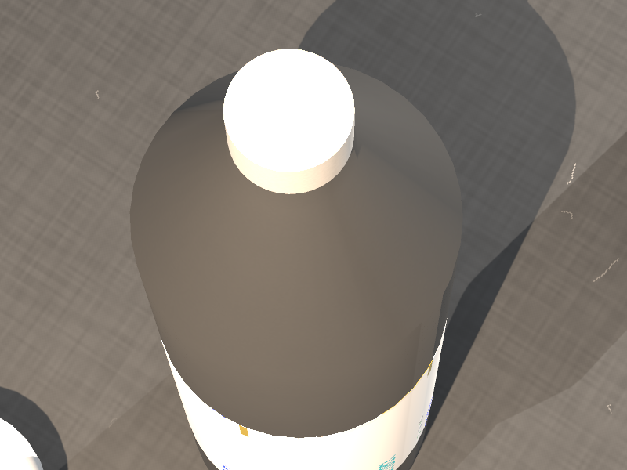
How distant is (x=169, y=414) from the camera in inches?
30.50

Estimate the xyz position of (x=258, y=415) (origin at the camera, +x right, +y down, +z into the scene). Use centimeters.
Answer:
(-1.6, 5.1, 59.3)

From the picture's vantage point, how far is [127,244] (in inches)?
31.28

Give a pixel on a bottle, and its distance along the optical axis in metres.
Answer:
[299, 265], 0.511 metres

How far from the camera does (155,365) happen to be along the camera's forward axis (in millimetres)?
780

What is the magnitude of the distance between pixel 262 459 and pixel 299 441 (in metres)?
0.040

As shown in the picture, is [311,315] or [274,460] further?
[274,460]

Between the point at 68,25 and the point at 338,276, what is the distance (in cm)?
33.4

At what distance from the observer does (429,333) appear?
0.571 metres

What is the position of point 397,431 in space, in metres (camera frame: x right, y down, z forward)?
(0.027, 0.062, 0.660)

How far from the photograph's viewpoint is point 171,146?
54.0 centimetres

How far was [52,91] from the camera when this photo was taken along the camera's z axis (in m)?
0.813

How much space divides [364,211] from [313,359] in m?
0.048

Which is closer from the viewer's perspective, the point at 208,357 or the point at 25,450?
the point at 208,357

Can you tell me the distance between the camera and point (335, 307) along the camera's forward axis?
1.717 feet

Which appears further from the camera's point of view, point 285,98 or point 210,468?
point 210,468

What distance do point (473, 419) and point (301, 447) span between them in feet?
0.520

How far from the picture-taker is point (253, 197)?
0.497 metres
